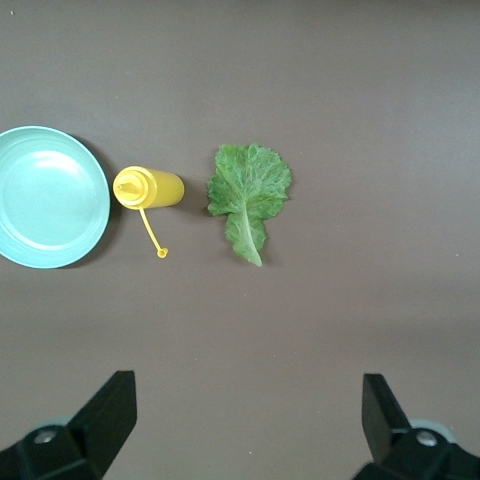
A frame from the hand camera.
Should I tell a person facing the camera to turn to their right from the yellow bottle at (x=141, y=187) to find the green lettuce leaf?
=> no
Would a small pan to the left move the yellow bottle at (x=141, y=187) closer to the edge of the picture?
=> no
